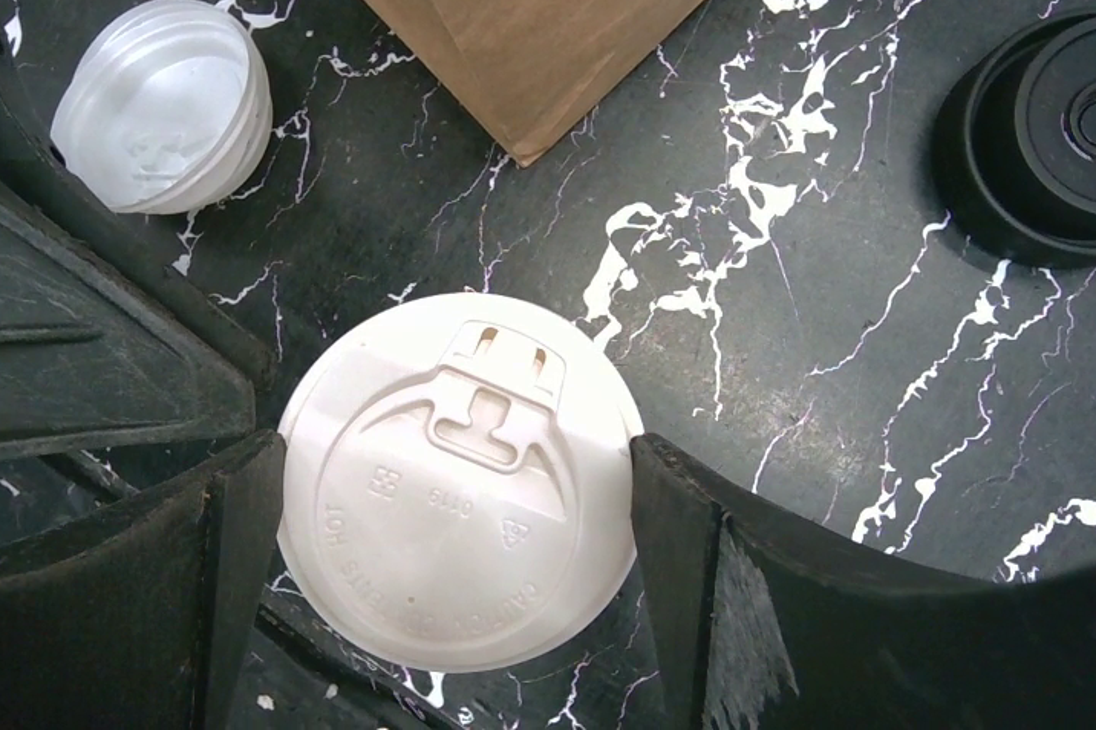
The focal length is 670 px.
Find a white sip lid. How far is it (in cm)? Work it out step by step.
Pixel: (463, 423)
Opposite edges: (458, 671), (463, 294)
Span in the image = √((463 - 458)² + (671 - 294)²) = 377 px
Physical span ≈ 8.4 cm
Distance = focal length × physical span / span in the image = 670 × 8.4 / 377 = 14.9 cm
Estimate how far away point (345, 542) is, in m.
0.147
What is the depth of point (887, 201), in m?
0.254
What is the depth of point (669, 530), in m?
0.115
